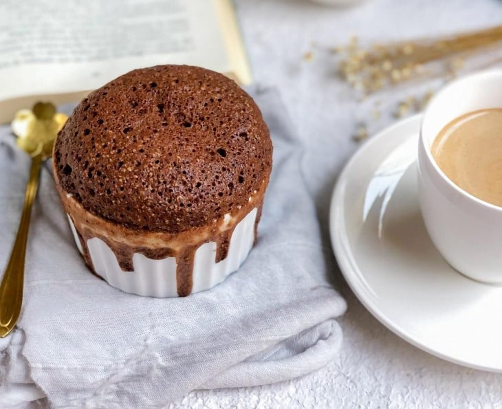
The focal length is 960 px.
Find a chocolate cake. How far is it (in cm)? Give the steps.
Position in the image: (162, 164)
Opposite edges: (65, 205), (263, 123)
Size in pixels = √((263 - 65)² + (205 - 123)²) = 214 px
True size ≈ 8.8 cm
Distance = focal length × true size / size in pixels = 960 × 8.8 / 214 = 39.5 cm
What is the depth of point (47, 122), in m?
0.473
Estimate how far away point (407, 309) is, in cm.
41.1
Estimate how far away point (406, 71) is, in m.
0.538
